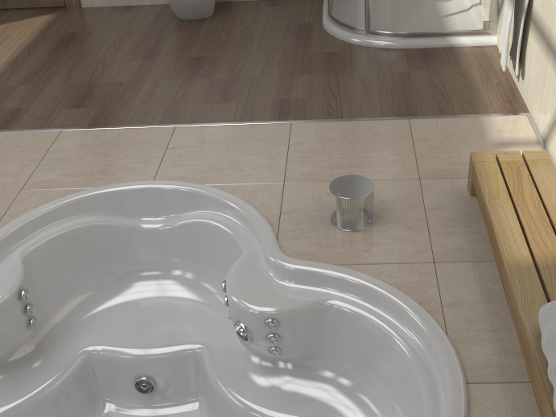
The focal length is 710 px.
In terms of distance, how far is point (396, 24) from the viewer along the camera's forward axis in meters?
3.65

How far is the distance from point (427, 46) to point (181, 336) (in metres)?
2.02

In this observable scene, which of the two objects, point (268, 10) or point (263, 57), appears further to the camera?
point (268, 10)

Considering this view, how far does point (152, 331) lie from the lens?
8.58ft

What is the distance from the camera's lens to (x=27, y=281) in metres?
2.44

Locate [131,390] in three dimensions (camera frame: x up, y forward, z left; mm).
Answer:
(-664, 2604, 532)

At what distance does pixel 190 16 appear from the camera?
425cm

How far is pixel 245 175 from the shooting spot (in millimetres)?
2723

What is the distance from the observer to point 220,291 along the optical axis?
2.70 m

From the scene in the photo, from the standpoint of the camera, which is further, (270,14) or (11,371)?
(270,14)

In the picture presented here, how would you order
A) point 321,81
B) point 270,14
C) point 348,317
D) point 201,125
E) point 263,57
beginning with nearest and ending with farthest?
1. point 348,317
2. point 201,125
3. point 321,81
4. point 263,57
5. point 270,14

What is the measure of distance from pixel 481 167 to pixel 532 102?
743mm

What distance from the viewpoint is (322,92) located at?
10.8 feet

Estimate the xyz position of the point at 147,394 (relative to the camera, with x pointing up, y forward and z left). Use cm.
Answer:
(-68, 260, 47)

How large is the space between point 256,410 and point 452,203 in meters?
0.97

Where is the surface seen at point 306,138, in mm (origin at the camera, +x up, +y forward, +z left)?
(288, 2936, -120)

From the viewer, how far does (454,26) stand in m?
3.63

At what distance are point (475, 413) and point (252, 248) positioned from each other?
98 cm

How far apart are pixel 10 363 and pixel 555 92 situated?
2.16 meters

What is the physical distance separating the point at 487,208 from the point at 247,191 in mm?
883

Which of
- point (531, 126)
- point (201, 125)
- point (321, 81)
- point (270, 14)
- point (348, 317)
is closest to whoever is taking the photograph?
point (348, 317)

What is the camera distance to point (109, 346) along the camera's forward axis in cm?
257

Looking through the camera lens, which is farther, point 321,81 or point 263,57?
point 263,57
